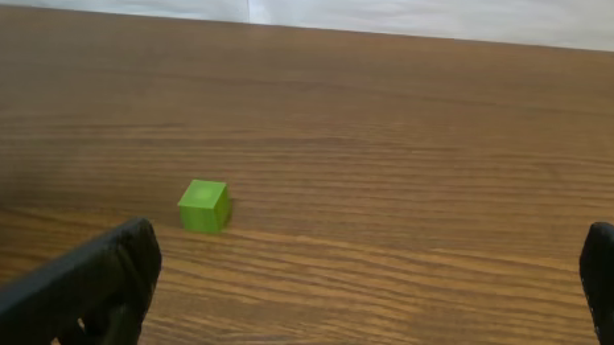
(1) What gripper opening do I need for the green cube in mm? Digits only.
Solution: 35
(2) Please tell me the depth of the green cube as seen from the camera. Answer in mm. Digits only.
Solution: 302
